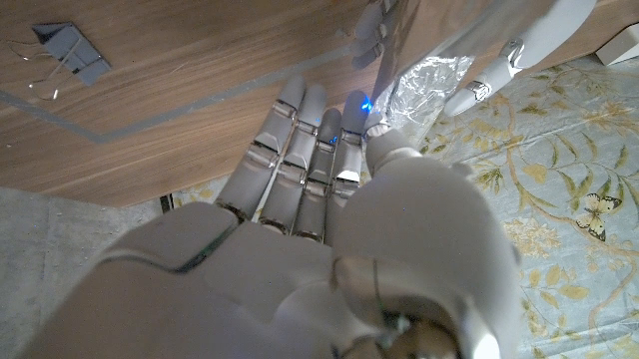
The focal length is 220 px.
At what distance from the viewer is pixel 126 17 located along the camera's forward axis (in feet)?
0.753

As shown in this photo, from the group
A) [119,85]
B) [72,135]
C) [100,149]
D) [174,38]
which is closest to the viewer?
[174,38]

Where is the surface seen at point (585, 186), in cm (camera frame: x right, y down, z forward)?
(50.1, 0.0, 42.5)

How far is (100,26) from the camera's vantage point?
0.230 m

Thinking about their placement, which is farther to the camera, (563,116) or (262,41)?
(563,116)

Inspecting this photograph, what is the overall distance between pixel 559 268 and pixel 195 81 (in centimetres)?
67.4

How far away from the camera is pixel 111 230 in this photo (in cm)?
56.8

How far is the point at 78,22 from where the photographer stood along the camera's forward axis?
22.2 centimetres

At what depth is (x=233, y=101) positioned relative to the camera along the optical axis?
372 millimetres

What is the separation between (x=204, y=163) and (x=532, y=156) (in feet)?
2.360

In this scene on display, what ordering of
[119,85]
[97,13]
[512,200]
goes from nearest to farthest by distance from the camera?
1. [97,13]
2. [119,85]
3. [512,200]

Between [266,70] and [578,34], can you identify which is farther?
[578,34]

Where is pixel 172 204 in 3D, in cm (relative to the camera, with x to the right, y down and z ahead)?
(-44.2, 4.8, 64.9)

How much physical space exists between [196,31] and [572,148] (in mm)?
694

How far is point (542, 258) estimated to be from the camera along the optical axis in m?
0.409

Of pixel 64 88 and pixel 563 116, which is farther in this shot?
pixel 563 116

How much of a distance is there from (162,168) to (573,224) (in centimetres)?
83.0

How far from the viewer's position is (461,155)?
1.646ft

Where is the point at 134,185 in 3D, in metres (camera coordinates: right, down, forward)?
(-0.446, -0.003, 0.523)

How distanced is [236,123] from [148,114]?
0.132 m

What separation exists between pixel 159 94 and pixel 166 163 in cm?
20.2

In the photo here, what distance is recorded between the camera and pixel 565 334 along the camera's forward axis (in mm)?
381

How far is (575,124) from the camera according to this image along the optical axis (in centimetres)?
47.2
